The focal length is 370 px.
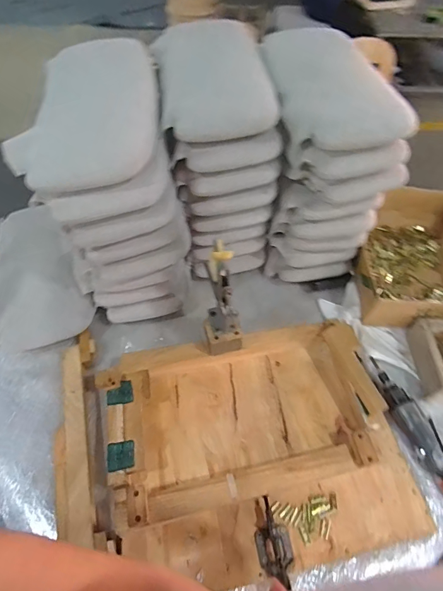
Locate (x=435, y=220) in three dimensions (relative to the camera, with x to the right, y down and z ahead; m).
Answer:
(0.618, -0.218, 1.079)

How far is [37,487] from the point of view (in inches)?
27.17

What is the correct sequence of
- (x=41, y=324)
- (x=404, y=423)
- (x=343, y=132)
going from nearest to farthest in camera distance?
(x=343, y=132) → (x=404, y=423) → (x=41, y=324)

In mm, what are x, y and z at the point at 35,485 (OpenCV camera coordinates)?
(-345, 351, 693)

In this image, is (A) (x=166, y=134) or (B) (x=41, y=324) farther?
(B) (x=41, y=324)

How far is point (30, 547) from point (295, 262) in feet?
2.362

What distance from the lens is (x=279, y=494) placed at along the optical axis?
0.659 metres

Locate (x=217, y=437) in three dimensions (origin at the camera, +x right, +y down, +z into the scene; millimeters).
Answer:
(-8, 279, 735)

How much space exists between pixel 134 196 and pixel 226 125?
0.705ft

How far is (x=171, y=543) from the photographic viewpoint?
62.6cm

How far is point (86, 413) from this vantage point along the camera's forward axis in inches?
29.14

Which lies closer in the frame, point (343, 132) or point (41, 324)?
point (343, 132)

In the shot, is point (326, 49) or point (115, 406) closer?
point (115, 406)

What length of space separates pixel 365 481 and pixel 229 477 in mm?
254

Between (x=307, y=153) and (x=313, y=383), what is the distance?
467mm

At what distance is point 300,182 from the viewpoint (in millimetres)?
781

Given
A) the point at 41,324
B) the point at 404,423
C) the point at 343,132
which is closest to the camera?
the point at 343,132

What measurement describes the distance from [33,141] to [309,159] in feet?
1.555

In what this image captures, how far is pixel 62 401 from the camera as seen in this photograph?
30.41 inches

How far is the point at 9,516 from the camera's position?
67.3 cm

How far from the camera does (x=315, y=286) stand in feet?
3.165

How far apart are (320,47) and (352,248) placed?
469 mm

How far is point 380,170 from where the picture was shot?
0.729 metres
